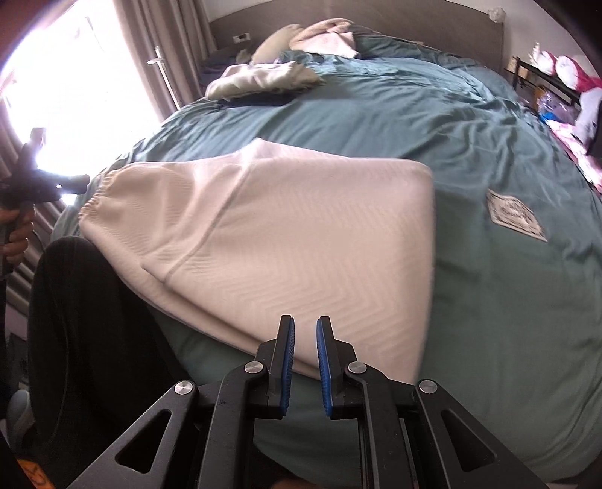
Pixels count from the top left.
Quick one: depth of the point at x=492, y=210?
About 0.218 metres from the camera.
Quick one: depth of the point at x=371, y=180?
About 0.216 metres from the camera.
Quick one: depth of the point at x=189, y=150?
About 0.410 metres from the camera.
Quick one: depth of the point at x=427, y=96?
About 0.469 metres from the camera.
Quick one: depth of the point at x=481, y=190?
About 0.241 metres from the camera.
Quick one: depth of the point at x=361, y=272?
About 0.171 metres from the camera.
